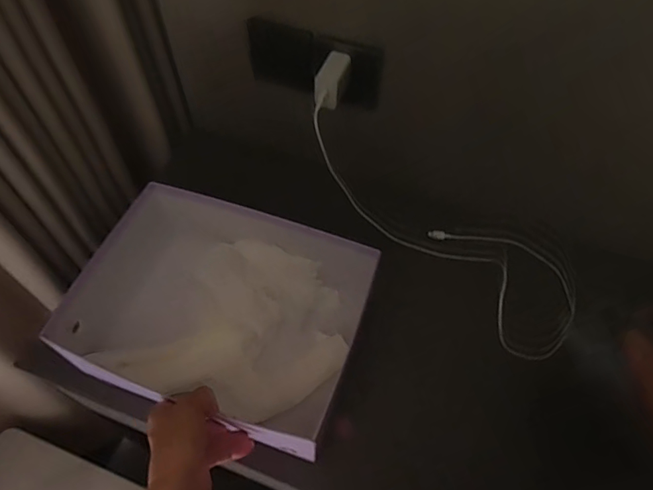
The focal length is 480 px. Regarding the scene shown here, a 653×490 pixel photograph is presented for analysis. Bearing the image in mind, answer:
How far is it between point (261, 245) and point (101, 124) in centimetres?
31.4

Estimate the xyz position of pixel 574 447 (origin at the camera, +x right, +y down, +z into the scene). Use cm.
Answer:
(30.4, 24.8, 59.1)

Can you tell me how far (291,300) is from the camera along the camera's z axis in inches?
24.15

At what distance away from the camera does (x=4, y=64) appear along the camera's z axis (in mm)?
517

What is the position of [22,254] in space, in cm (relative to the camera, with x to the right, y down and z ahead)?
(-39.8, 1.3, 62.9)

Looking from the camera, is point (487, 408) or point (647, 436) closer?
point (647, 436)

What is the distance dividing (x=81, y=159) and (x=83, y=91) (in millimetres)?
91

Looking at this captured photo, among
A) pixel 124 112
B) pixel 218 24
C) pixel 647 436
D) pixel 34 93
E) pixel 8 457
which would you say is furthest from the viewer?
pixel 8 457

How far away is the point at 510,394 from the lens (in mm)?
643

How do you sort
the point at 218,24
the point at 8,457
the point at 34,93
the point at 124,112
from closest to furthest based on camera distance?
the point at 34,93
the point at 218,24
the point at 124,112
the point at 8,457

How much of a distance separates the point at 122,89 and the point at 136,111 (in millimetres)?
46

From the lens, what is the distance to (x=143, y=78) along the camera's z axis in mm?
730

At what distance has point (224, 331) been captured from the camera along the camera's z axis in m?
0.601

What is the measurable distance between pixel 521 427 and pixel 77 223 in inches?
26.46

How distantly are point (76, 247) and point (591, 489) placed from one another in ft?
2.456

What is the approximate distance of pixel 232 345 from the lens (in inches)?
23.54

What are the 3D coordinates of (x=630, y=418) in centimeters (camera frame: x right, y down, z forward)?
(28.6, 16.3, 45.3)

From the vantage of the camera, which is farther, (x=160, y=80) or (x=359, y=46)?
(x=160, y=80)

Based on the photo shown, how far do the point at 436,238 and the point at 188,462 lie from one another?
45.5 centimetres

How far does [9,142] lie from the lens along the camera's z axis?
1.792 ft

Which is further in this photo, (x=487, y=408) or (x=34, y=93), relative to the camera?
(x=487, y=408)

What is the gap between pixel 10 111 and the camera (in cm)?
53.8

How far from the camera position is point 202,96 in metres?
0.720
